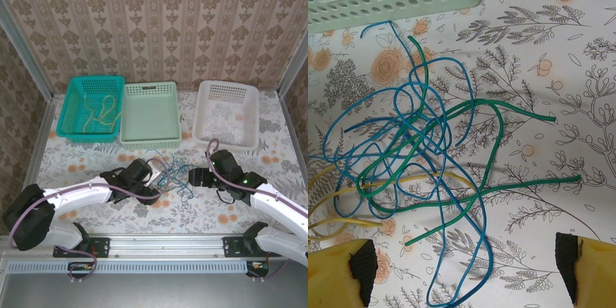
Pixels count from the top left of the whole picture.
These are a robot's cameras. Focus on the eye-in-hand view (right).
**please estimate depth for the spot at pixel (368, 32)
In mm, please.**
around 283 mm

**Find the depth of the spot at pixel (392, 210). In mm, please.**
around 232 mm

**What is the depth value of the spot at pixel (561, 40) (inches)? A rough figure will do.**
around 8 in

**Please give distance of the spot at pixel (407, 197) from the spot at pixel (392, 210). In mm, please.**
around 20 mm

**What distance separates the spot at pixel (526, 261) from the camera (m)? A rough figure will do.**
around 0.18 m

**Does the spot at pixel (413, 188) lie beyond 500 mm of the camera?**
no

